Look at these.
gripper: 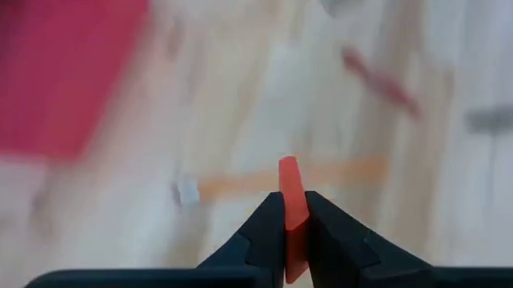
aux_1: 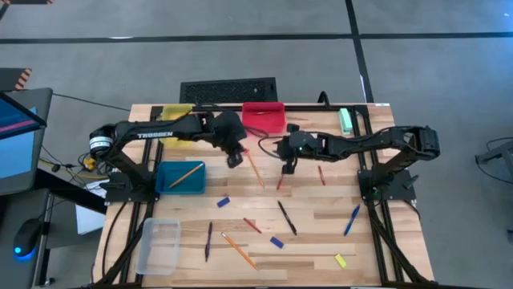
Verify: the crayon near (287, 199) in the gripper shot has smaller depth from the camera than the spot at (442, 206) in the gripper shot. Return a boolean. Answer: true
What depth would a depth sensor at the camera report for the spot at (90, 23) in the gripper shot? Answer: Maybe 27.2 cm.
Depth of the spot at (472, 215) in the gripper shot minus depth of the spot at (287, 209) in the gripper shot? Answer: 16.7 cm more distance.
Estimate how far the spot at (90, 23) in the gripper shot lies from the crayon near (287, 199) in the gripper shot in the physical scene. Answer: I get 26.0 cm.
